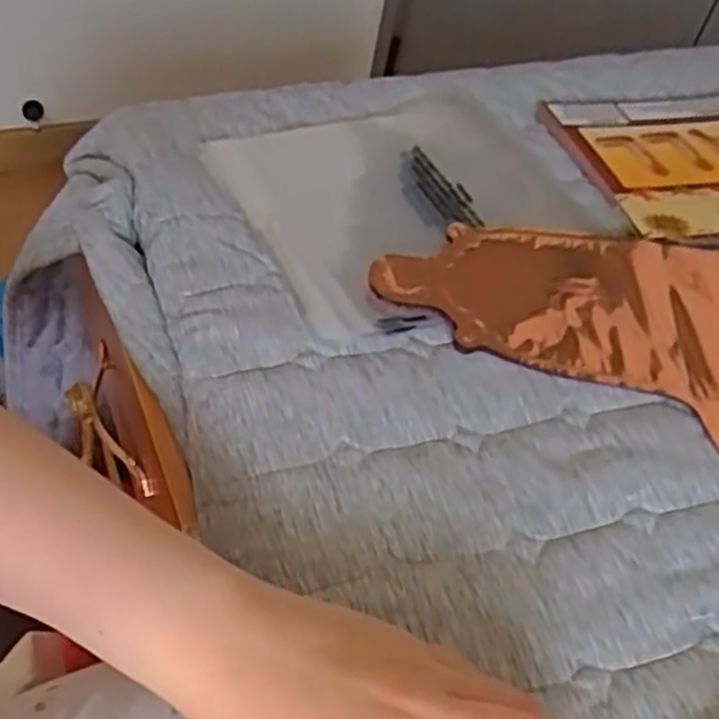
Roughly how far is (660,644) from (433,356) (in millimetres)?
185

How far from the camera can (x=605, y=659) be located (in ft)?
1.178

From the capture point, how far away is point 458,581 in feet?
1.199

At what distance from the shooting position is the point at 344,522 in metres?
0.382

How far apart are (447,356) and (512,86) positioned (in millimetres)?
304

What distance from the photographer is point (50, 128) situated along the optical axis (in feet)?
5.262

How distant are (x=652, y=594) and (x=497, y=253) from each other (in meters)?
0.222

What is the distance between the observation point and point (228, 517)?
15.40 inches

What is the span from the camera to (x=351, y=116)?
2.034 ft

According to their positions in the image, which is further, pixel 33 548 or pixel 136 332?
pixel 136 332

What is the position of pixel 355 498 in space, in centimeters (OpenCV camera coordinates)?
(-0.4, 6.7, 38.9)

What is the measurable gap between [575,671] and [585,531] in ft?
0.237

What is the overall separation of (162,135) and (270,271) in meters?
0.152

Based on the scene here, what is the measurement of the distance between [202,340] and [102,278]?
0.087m

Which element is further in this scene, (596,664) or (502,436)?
(502,436)

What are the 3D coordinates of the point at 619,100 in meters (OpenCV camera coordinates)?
(0.193, -0.194, 0.685)

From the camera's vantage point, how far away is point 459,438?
0.434m

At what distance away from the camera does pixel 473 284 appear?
50.1 centimetres

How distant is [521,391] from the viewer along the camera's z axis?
0.456 m

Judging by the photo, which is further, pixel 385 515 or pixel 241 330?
pixel 241 330

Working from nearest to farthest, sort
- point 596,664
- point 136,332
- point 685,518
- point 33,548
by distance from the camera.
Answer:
point 33,548 → point 596,664 → point 685,518 → point 136,332

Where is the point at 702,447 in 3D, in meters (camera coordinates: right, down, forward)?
(0.176, 0.049, 0.453)

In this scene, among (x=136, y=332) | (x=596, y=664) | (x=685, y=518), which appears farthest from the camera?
(x=136, y=332)
